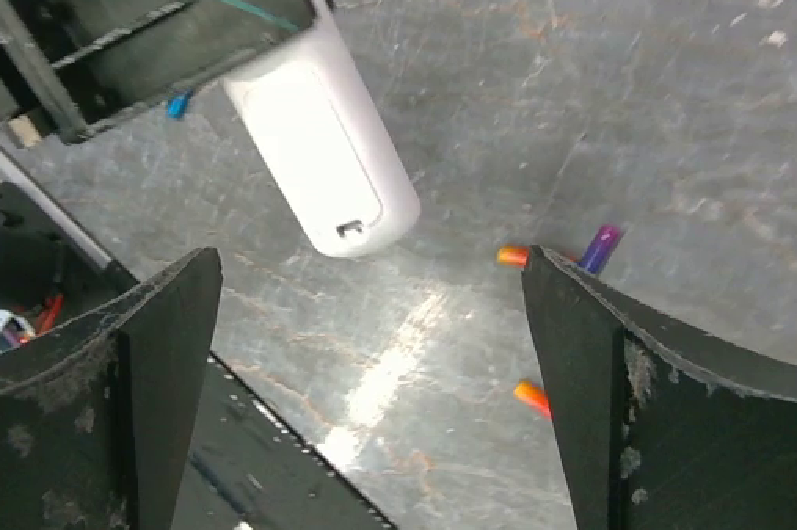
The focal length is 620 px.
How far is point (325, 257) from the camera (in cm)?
41.0
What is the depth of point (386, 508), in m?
0.357
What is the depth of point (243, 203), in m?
0.444
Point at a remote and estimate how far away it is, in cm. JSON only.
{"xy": [295, 108], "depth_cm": 20.6}
